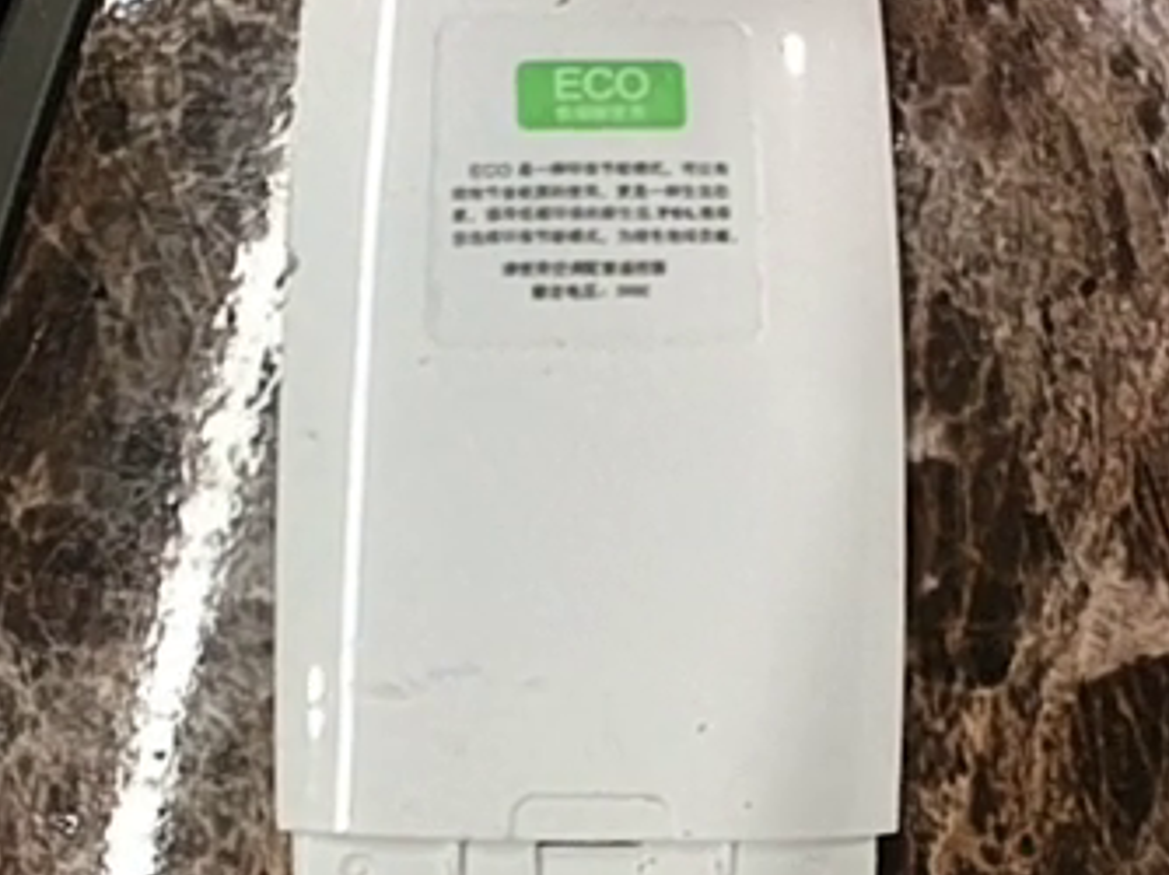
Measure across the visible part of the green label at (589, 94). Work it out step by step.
Actual size: about 1.5 cm
Edges: (519, 94), (684, 94)
Apparent size = 684 - 519 = 165 px
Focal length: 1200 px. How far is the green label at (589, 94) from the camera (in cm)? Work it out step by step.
Depth = focal length * actual size / apparent size = 1200 * 1.5 / 165 = 10.9 cm
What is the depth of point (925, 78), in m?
0.120
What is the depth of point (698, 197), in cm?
10.1
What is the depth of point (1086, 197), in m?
0.118
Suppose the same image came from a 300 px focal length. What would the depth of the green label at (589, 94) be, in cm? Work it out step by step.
Depth = focal length * actual size / apparent size = 300 * 1.5 / 165 = 2.7 cm
